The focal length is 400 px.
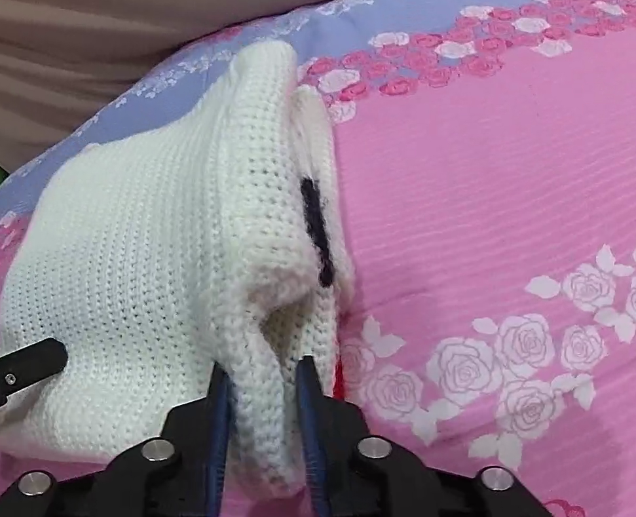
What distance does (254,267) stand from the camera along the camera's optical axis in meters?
0.128

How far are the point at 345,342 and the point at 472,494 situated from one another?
10.7 cm

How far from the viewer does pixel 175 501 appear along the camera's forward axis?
0.207 feet

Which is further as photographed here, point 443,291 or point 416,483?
point 443,291

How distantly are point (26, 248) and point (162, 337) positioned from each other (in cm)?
13.7

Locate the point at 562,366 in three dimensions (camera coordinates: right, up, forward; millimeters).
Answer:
(93, -39, 128)

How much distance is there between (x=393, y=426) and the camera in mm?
141

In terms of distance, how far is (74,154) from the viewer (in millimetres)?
498

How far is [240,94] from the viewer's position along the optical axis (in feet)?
0.600

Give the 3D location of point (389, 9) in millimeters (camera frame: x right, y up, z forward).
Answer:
(87, 273, 382)

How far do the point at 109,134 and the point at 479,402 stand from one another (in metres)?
0.533

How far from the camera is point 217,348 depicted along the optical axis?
0.123m

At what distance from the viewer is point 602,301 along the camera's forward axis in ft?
0.444

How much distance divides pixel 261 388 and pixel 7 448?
0.586ft

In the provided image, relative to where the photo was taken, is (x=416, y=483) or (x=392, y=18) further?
(x=392, y=18)

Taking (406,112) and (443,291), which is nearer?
(443,291)

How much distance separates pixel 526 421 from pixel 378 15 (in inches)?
16.18

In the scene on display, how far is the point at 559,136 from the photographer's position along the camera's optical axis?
20.0 cm

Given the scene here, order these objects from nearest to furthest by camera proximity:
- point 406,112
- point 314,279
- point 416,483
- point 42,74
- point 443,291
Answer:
point 416,483, point 314,279, point 443,291, point 406,112, point 42,74

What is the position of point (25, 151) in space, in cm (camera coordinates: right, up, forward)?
(-62.5, 24.2, 69.2)

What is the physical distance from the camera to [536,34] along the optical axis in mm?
277

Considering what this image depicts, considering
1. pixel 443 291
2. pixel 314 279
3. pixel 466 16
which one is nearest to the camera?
pixel 314 279

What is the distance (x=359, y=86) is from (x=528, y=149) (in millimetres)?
155
